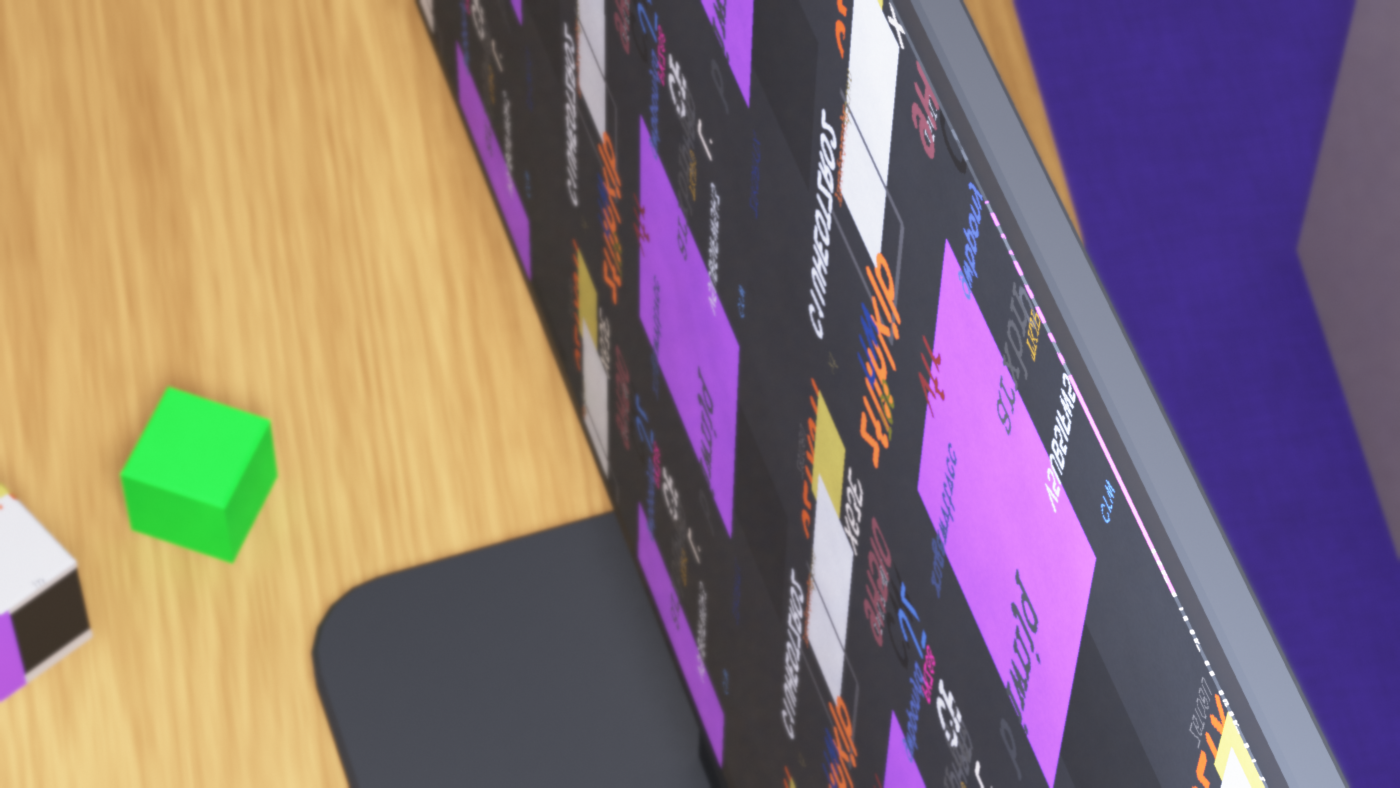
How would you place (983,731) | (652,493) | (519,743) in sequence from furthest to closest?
(519,743), (652,493), (983,731)

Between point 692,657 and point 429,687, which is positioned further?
point 429,687

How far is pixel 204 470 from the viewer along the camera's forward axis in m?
1.073

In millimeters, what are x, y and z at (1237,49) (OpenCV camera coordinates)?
(273, -175, 1991)

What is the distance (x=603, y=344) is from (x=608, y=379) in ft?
0.035

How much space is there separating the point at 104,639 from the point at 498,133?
0.181 meters

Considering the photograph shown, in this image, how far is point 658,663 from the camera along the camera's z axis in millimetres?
1066

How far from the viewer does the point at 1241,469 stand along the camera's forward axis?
6.063 feet

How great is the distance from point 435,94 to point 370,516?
0.497 feet

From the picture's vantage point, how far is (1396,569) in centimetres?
181.8

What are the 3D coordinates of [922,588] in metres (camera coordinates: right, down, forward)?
(0.041, 0.035, 0.716)

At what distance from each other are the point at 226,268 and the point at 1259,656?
638 millimetres

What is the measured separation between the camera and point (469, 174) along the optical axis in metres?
1.171

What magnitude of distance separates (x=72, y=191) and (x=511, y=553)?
18.8 centimetres

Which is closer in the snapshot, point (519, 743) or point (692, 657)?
point (692, 657)

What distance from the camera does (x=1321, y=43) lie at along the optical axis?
1994 millimetres

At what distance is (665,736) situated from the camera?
1.053 m

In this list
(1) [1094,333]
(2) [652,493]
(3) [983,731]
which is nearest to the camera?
(1) [1094,333]

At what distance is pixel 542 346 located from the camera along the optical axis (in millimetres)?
1136

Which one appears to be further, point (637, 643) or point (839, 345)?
point (637, 643)

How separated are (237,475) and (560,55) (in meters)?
0.207

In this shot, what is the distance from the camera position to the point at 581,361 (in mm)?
1002

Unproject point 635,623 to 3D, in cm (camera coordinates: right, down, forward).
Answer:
(-1.8, 6.3, 107.3)
